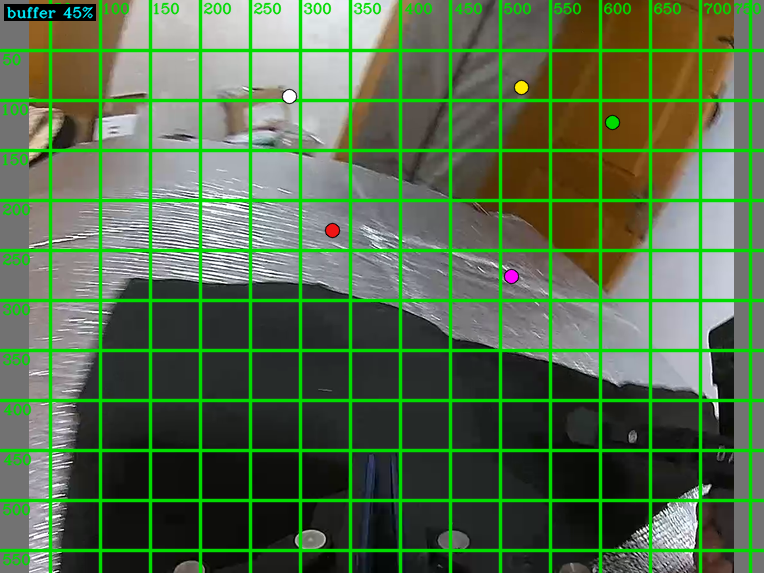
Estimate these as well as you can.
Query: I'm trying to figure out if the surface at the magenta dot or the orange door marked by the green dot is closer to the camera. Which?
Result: surface at the magenta dot
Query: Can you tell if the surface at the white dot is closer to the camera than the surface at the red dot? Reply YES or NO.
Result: NO.
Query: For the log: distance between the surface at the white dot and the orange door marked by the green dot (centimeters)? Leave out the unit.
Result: 119.5
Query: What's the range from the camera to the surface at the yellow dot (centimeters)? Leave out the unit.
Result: 176.0
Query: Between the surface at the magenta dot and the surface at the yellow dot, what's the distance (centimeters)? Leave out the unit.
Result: 173.1
